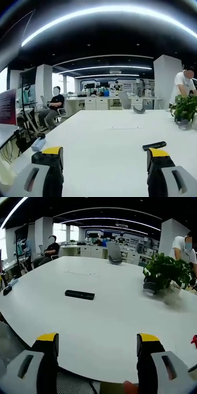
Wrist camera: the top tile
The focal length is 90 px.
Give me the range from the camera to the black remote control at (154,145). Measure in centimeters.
roughly 33.3 cm
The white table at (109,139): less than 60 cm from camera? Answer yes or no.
yes
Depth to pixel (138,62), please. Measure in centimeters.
roughly 280.3 cm
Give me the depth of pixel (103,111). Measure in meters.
roughly 1.128 m
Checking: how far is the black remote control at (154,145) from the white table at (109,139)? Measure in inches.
roughly 10.4 in
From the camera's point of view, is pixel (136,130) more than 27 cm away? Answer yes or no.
yes
